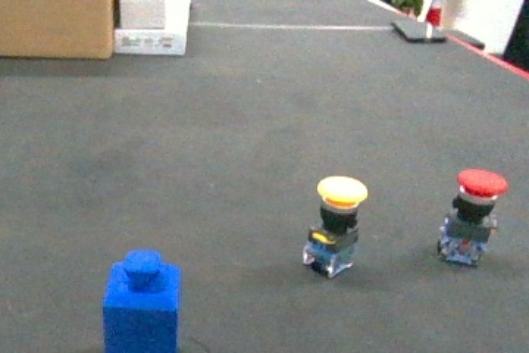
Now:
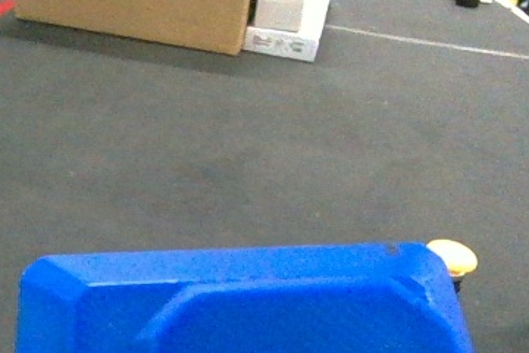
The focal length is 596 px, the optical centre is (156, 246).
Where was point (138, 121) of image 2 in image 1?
[18, 129]
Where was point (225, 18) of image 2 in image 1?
[91, 23]
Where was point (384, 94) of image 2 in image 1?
[256, 74]
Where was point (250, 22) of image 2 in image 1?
[117, 25]
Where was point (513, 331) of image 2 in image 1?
[414, 256]
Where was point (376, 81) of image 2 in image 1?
[247, 64]
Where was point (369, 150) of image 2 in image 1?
[251, 123]
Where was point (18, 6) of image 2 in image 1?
out of view
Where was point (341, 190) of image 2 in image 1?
[231, 161]
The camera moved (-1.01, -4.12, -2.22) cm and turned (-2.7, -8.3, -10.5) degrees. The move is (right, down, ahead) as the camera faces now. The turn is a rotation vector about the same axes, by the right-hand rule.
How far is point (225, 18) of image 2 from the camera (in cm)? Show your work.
Same point in image 1: (91, 23)
Lens distortion: small
With the camera's turn undone = (91, 23) rotated by (2.7, 8.3, 10.5) degrees = (222, -10)
Shift in y = -10 - 18 = -28 px
Pixels from centre = -10 - 246 = -256 px
Depth = (focal length * move down - pixels from centre * move ahead) / shift = (596 * (-4.12) - (-256) * (-2.22)) / (-28) = (-2455.52 - 568.32) / (-28) = -3023.84 / (-28) = 108.0 cm
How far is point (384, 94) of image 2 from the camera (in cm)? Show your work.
Same point in image 1: (256, 74)
Lens distortion: small
With the camera's turn undone = (256, 74) rotated by (2.7, 8.3, 10.5) degrees = (384, 66)
Shift in y = 66 - 94 = -28 px
Pixels from centre = 66 - 246 = -180 px
Depth = (focal length * move down - pixels from centre * move ahead) / shift = (596 * (-4.12) - (-180) * (-2.22)) / (-28) = (-2455.52 - 399.6) / (-28) = -2855.12 / (-28) = 102.0 cm
